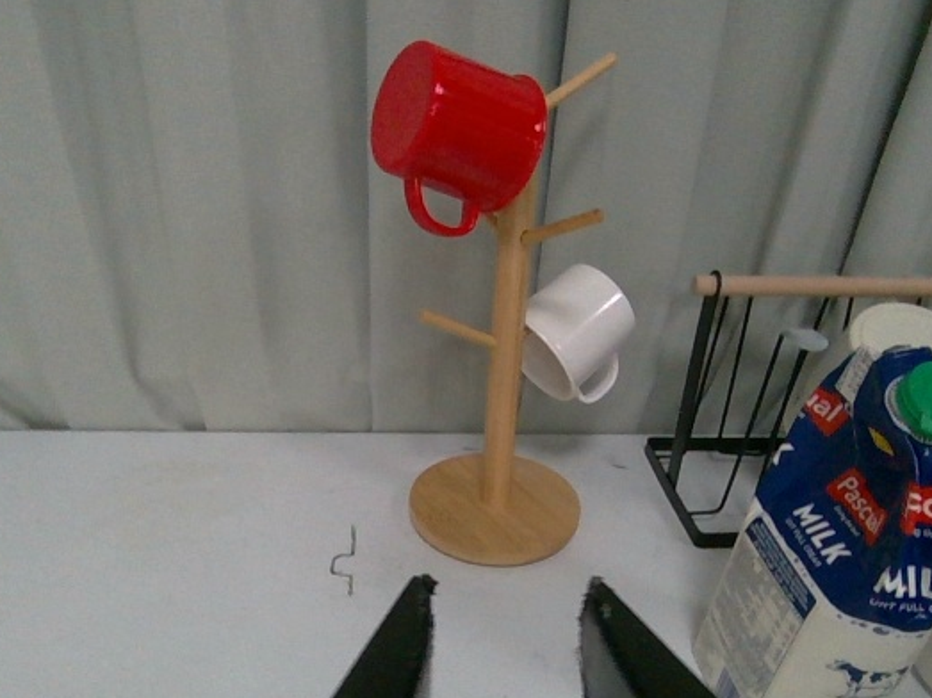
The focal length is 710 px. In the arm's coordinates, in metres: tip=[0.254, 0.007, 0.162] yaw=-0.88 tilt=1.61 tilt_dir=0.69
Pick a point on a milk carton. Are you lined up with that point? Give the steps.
Milk carton: at (840, 549)
Going straight down, the gripper lands: below the image
Error right in the image ≈ 0.176 m
Error up in the image ≈ 0.167 m
Image right, in the arm's axes = (cos(yaw), sin(yaw)) = (cos(-0.88), sin(-0.88)) = (0.637, -0.771)
Image up, in the arm's axes = (-sin(yaw), cos(yaw)) = (0.771, 0.637)
Move = error right · image right + error up · image up = 0.176 · (0.637, -0.771) + 0.167 · (0.771, 0.637) = (0.241, -0.029) m
Target = tip + move = (0.254, 0.007) + (0.241, -0.029) = (0.495, -0.022) m
Length of the move = √(0.241² + (-0.029)²) = 0.243 m
Lined up (within 0.02 m)? 0.243 ≥ 0.02, so no
